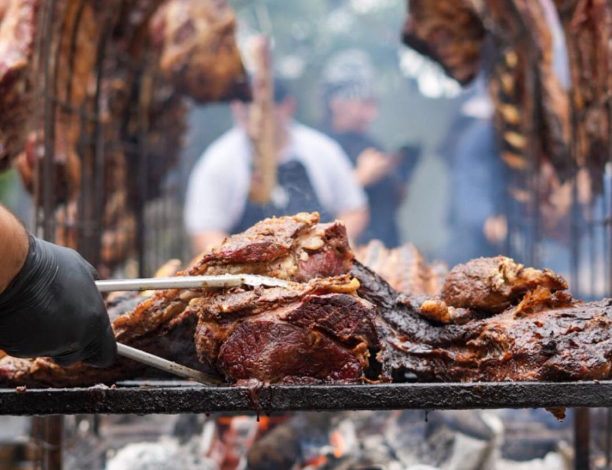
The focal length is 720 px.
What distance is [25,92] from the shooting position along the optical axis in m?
3.80

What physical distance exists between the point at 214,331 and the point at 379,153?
9.56 meters

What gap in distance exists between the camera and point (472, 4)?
5.81m

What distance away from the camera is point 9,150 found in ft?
12.6

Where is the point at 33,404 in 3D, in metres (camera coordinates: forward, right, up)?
(2.16, -0.82, -0.51)

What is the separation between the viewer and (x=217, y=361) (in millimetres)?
2230

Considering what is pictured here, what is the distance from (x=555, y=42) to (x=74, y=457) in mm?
4975

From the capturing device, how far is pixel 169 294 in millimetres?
2457

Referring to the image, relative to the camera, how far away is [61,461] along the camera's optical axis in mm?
3547

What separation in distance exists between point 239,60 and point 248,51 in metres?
2.84

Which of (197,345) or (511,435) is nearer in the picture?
(197,345)

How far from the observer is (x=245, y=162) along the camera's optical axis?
1025cm

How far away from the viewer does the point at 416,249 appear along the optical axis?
371cm

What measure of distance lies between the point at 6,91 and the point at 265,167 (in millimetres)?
5259

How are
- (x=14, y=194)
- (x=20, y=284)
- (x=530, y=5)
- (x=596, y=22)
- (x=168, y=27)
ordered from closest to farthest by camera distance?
(x=20, y=284) → (x=596, y=22) → (x=530, y=5) → (x=168, y=27) → (x=14, y=194)

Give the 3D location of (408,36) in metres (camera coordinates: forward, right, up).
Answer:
(6.03, 0.86, 1.68)

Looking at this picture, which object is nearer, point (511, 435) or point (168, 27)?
point (511, 435)

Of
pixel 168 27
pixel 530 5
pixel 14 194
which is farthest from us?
pixel 14 194

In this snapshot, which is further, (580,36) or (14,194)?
(14,194)

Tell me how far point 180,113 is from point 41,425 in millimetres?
4867

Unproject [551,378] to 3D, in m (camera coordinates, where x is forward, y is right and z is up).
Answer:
(2.11, 0.72, -0.42)

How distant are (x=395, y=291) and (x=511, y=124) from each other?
431 centimetres

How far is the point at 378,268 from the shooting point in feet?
11.2
